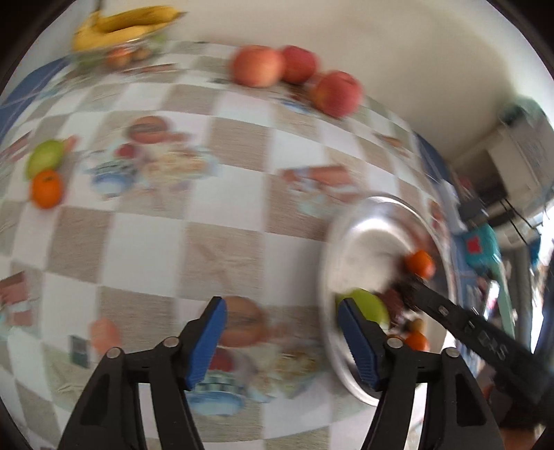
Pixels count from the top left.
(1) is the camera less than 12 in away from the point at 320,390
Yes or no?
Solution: Yes.
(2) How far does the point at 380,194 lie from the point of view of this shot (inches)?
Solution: It's roughly 8.1 in from the lens.
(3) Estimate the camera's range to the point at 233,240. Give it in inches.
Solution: Somewhere near 6.5 in.
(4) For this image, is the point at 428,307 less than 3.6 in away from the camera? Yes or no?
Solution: No.
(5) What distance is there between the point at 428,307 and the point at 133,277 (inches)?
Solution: It comes to 9.0 in.
